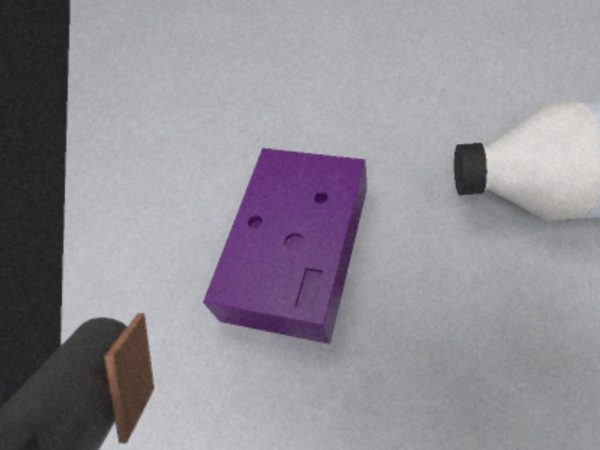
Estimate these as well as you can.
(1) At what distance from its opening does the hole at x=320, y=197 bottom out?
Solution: Approximately 0.4 inches.
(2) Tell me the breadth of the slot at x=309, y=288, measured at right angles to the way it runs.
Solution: Approximately 0.4 inches.
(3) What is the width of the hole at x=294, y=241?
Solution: Approximately 0.4 inches.
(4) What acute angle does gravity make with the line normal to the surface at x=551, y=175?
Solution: Approximately 57°.
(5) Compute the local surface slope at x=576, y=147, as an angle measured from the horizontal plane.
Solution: Approximately 26°.
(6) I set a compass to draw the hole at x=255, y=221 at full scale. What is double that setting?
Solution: Approximately 0.4 inches.
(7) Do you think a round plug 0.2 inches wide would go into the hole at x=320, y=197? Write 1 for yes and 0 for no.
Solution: 1
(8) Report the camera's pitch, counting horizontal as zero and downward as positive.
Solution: Approximately 57°.
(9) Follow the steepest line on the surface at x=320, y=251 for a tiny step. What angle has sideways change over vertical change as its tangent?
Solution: Approximately 90°.
